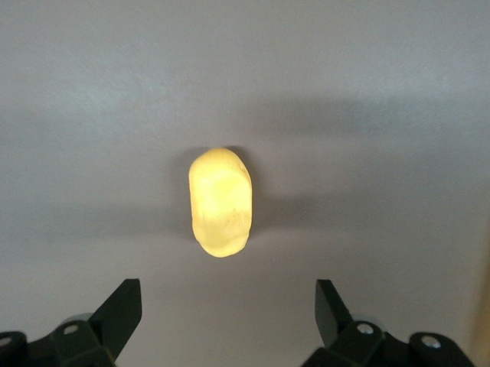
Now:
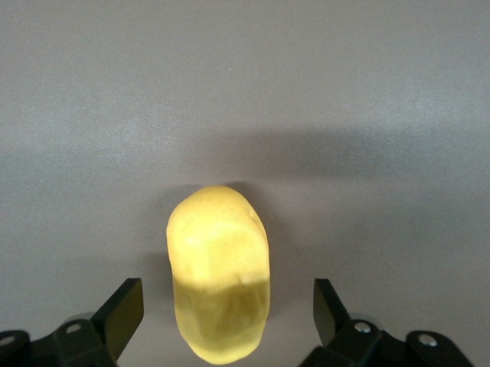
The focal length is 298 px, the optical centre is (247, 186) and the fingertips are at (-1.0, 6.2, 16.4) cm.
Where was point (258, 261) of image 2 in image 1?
[245, 196]
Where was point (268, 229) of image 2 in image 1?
[253, 177]
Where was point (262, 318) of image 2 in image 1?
[246, 229]
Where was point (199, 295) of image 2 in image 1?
[209, 215]
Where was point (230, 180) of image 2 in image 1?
[228, 144]
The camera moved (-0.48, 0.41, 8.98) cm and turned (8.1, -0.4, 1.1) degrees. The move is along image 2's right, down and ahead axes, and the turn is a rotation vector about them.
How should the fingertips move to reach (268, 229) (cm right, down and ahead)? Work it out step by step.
Match in image 1: (253, 177)
Lens distortion: small, but the parallax is too slight for a reliable depth
Depth: about 18.3 cm
Right of the camera = (x - centre x) * depth / focal length = (268 - 247) * 18.3 / 298 = 1.3 cm
Down from the camera = (y - centre y) * depth / focal length = (229 - 186) * 18.3 / 298 = 2.6 cm
Offset = (right, down, depth) - fingertips = (1.3, 2.6, 18.3) - (-1.0, 6.2, 16.4) = (2.3, -3.6, 1.9) cm
If I closed now, would that point be between the fingertips? no
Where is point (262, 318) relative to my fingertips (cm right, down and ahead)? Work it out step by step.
Match in image 1: (246, 229)
Lens distortion: small
Corrected for the turn = (246, 229) rotated by (-8.1, 0.4, -1.1) degrees = (249, 273)
Shift in y = 273 - 318 = -45 px
Pixels from centre = 273 - 186 = 87 px
Depth = (focal length * move down - pixels from centre * move ahead) / shift = (298 * 0.41 - 87 * 8.98) / (-45) = (122.18 - 781.26) / (-45) = -659.08 / (-45) = 14.6 cm
Right of the camera = (x - centre x) * depth / focal length = (262 - 247) * 14.6 / 298 = 0.7 cm
Down from the camera = (y - centre y) * depth / focal length = (318 - 186) * 14.6 / 298 = 6.5 cm
Offset = (right, down, depth) - fingertips = (0.7, 6.5, 14.6) - (-1.0, 6.2, 16.4) = (1.7, 0.3, -1.8) cm
If I closed now, would that point be between the fingertips? yes
